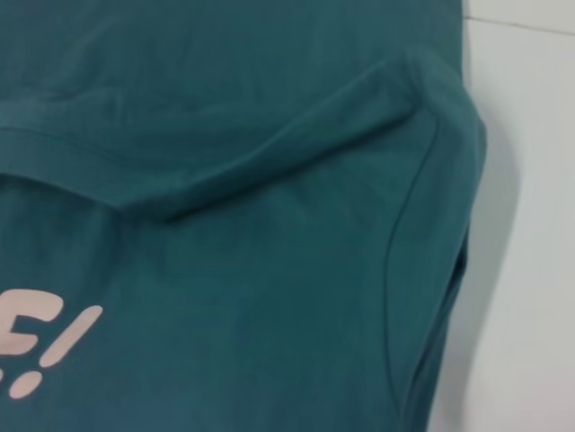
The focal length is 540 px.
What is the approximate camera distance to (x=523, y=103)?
11.78 inches

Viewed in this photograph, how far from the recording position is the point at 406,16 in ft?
1.107

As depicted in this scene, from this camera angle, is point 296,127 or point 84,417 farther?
point 296,127

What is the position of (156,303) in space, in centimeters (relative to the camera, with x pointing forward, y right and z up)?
(25.9, -6.5, -4.1)

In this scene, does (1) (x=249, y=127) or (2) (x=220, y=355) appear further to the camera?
(1) (x=249, y=127)

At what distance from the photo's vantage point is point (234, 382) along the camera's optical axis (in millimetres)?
238

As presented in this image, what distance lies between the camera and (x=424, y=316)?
0.241m

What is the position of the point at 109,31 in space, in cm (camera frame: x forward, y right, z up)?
(35.6, -11.9, 12.1)

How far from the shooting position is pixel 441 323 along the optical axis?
24.1 centimetres

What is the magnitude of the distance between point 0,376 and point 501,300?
0.753 feet

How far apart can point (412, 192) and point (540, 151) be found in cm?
7.1

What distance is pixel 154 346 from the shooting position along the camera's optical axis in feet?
0.816

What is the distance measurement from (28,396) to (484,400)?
19.7 centimetres

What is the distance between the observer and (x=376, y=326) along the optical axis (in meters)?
0.242

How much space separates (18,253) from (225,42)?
172 mm

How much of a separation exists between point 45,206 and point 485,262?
0.227 meters

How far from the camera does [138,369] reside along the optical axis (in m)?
0.244

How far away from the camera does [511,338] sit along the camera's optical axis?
0.782 ft

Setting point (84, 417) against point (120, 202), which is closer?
point (84, 417)

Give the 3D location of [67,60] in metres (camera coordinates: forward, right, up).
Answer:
(0.347, -0.142, 0.099)

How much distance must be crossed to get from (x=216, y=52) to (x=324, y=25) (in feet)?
0.228
